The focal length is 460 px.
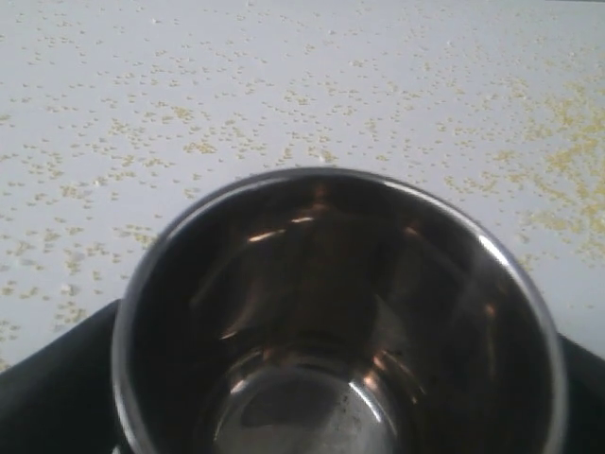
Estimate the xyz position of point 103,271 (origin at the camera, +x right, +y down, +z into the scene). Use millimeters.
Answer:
(-71, 24, 169)

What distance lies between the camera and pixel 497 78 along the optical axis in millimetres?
312

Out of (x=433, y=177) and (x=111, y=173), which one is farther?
(x=433, y=177)

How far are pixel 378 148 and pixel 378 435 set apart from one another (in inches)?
5.77

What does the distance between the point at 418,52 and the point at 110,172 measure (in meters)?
0.23

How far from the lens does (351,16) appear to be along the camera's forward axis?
1.167ft

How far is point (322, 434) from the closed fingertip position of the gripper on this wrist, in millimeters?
35

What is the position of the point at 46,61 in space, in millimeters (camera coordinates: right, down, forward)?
(-141, -80, 260)

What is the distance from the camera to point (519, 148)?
0.26 m

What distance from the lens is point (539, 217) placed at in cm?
21.8

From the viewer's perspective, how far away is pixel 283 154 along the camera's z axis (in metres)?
0.23

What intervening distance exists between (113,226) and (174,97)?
94mm

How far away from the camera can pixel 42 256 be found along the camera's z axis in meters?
0.17

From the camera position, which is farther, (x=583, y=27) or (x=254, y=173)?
(x=583, y=27)

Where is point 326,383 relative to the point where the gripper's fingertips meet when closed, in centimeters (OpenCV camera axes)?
(0.6, 2.1, 1.9)

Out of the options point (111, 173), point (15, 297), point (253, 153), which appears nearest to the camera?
point (15, 297)

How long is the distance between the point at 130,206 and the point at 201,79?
0.10m

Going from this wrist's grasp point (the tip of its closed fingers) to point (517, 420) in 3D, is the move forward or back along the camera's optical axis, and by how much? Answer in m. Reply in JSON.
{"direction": "back", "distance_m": 0.024}

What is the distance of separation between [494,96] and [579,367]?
0.805 ft

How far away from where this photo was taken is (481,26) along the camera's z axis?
371mm

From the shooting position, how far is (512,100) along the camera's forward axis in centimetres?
29.4

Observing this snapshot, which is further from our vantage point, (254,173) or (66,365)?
(254,173)

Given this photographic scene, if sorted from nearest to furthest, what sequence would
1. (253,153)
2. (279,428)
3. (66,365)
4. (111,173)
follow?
(66,365) → (279,428) → (111,173) → (253,153)

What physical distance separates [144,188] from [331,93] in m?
0.13

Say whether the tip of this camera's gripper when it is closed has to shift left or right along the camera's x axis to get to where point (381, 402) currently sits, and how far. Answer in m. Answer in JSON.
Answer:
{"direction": "right", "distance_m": 0.021}

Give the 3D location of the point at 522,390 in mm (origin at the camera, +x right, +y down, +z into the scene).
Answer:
(44, 37, 94)

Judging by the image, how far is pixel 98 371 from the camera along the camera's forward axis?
0.09 m
